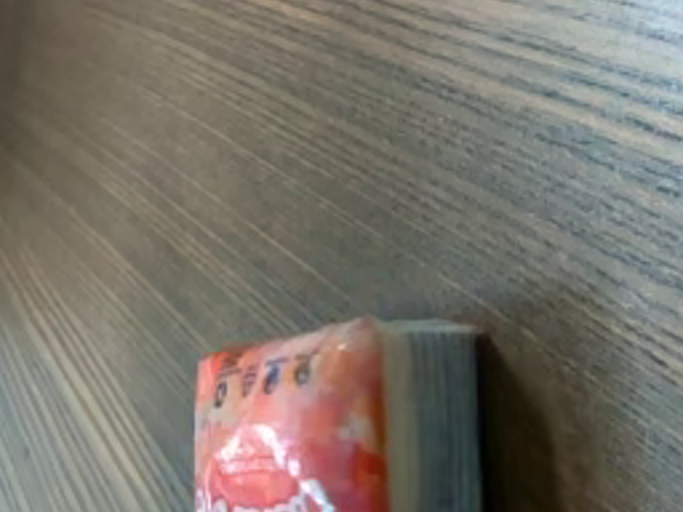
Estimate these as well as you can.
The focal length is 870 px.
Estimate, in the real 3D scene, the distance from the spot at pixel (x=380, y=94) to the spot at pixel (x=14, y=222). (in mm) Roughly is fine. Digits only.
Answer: 235
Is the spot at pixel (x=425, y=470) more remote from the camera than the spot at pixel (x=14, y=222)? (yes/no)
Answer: No
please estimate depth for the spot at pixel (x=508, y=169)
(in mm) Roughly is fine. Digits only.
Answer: 139
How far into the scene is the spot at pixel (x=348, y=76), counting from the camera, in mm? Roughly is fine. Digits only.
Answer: 176
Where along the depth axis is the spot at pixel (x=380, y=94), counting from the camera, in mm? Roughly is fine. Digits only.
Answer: 167
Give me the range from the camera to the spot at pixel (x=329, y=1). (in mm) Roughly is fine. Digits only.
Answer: 183
